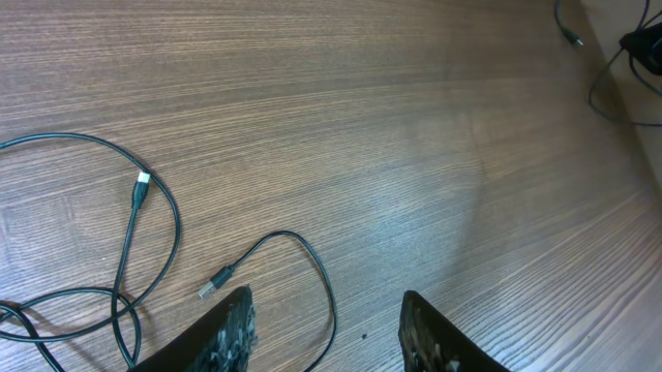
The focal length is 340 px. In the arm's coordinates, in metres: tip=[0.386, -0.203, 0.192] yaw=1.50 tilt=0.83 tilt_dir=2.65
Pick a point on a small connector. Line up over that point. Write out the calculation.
Small connector: pixel (223, 274)
Where the gripper would land: (226, 291)
Offset right in the picture: about -0.005 m
Offset up in the picture: about 0.014 m
Picture right, in the arm's axes = (cos(yaw), sin(yaw)) = (cos(1.50), sin(1.50)) = (0.071, 0.997)
Picture up, in the arm's axes = (-sin(yaw), cos(yaw)) = (-0.997, 0.071)
Move = offset right * picture right + offset up * picture up = -0.005 * (0.071, 0.997) + 0.014 * (-0.997, 0.071) = (-0.014, -0.004) m
New position = tip + move = (0.386, -0.203) + (-0.014, -0.004) = (0.372, -0.207) m
Length of the move = sqrt((-0.014)^2 + (-0.004)^2) = 0.015 m
Already lined up (within 0.02 m)? 0.015 < 0.02, so yes
